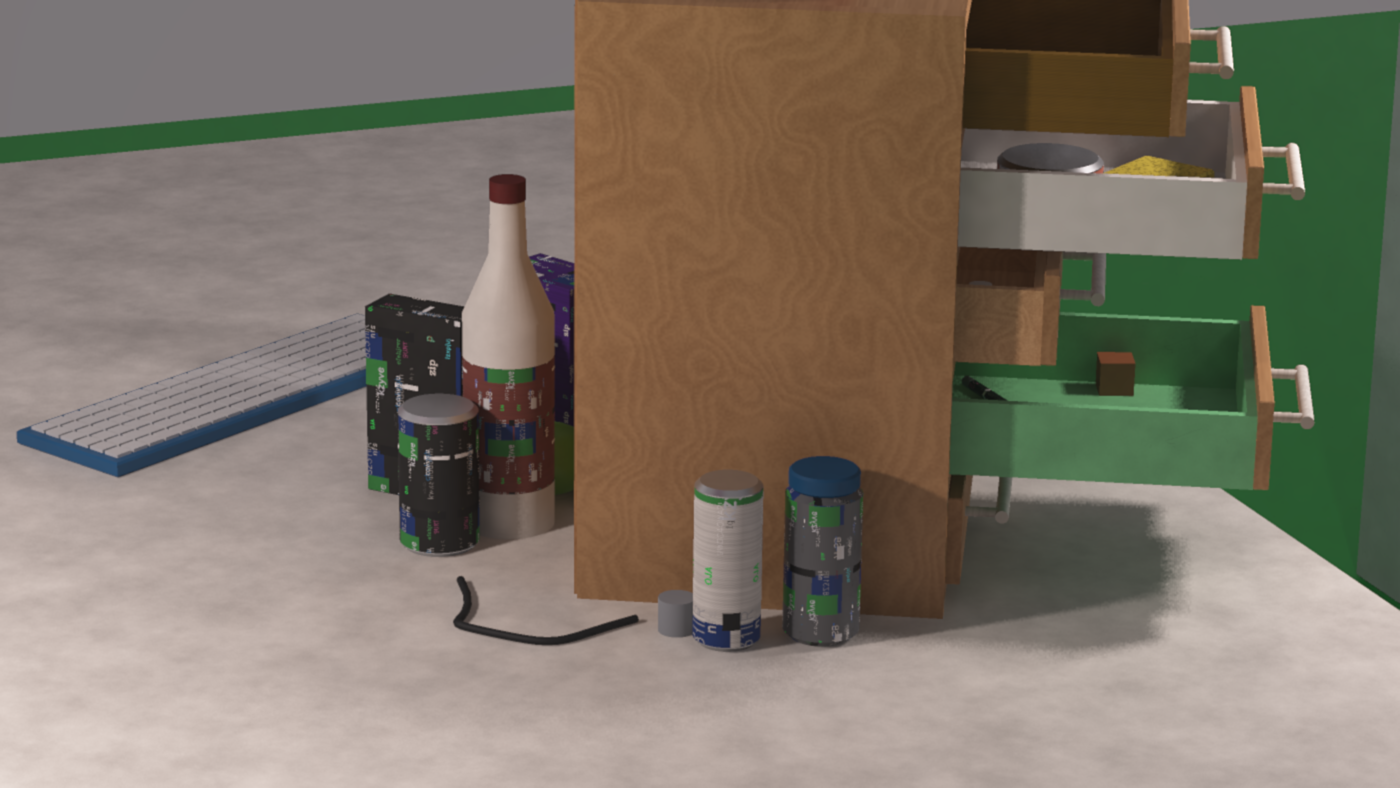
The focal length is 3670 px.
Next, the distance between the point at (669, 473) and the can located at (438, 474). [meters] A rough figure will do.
0.2m.

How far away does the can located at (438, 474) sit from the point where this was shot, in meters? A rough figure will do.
3.0m.

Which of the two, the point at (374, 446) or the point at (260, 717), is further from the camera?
The point at (374, 446).

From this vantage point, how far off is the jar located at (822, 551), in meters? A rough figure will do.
2.8m.

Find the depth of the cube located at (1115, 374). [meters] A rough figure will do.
3.1m.

